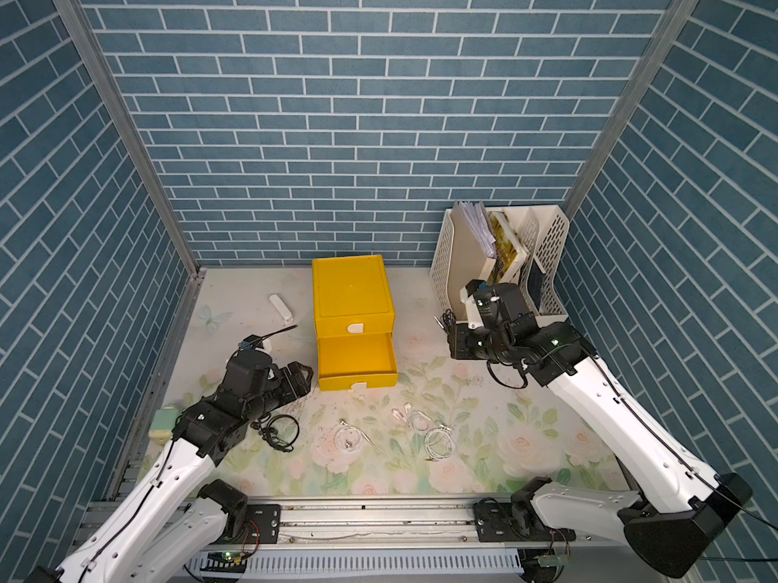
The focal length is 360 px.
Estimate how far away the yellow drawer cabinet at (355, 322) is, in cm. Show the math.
True size ≈ 33.2 cm
Opposite edges: (350, 257), (360, 388)
Apparent size = sqrt((360 - 350)^2 + (388 - 257)^2) = 131 px
Depth = focal length * true size / apparent size = 360 * 33.2 / 131 = 91.2 cm
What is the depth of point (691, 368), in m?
0.709
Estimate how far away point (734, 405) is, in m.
0.628
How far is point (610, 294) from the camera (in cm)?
92.5
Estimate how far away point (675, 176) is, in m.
0.738
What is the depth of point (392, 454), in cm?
84.8
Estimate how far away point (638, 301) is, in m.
0.834
